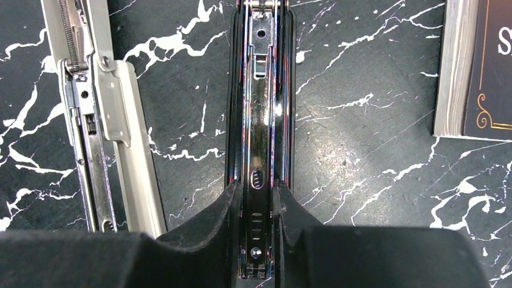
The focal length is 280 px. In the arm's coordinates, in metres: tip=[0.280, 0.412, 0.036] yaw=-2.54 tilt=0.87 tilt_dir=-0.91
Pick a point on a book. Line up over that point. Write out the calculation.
Book: pixel (489, 106)
Going straight down, the gripper lands at: (260, 182)
Gap right in the image ≈ 0.119 m
Gap up in the image ≈ 0.041 m
Image right, in the arm's axes = (cos(yaw), sin(yaw)) = (cos(-2.54), sin(-2.54)) = (-0.824, -0.566)
Image up, in the arm's axes = (-sin(yaw), cos(yaw)) = (0.566, -0.824)
Move = gap right · image right + gap up · image up = 0.119 · (-0.824, -0.566) + 0.041 · (0.566, -0.824) = (-0.075, -0.101) m
Goal = tip + move = (0.280, 0.412) + (-0.075, -0.101) = (0.205, 0.311) m
Distance to move = √((-0.075)² + (-0.101)²) = 0.126 m
Lined up already (within 0.02 m)? 0.126 ≥ 0.02, so no
